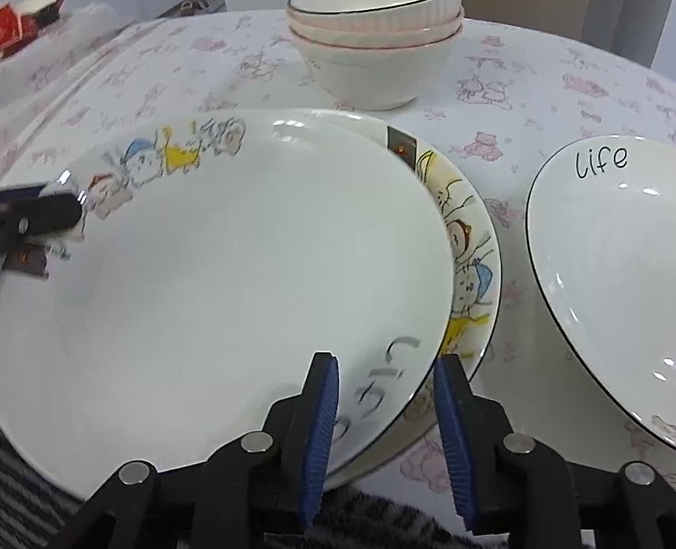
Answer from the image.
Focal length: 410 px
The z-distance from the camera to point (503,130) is 26 centimeters.
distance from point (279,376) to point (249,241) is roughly 7 centimeters
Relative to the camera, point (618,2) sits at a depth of 100 centimeters.
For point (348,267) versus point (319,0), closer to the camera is point (348,267).
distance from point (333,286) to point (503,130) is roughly 17 centimeters
